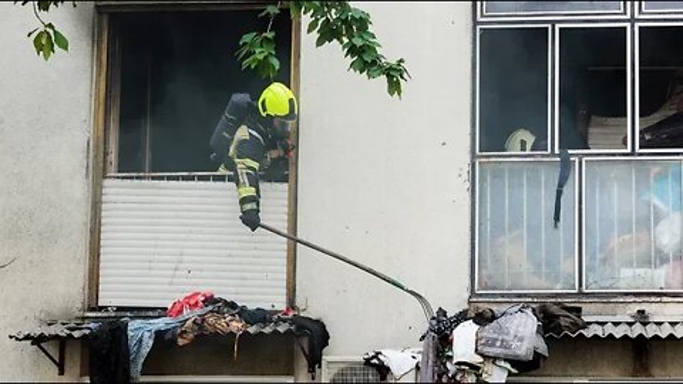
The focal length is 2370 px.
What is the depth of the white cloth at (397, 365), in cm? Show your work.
Edge pixels: (378, 355), (421, 355)
True size ≈ 31.0 cm
Apparent size = 421 - 378 = 43 px
Depth = focal length * true size / apparent size = 2370 * 31.0 / 43 = 1708.6 cm
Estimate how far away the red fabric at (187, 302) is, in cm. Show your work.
Edge pixels: (166, 311), (213, 294)
True size ≈ 39.0 cm
Apparent size = sqrt((213 - 166)^2 + (311 - 294)^2) = 50 px
Depth = focal length * true size / apparent size = 2370 * 39.0 / 50 = 1848.6 cm
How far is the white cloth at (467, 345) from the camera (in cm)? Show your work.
Edge pixels: (468, 320), (468, 363)
True size ≈ 31.1 cm
Apparent size = 363 - 320 = 43 px
Depth = focal length * true size / apparent size = 2370 * 31.1 / 43 = 1714.1 cm
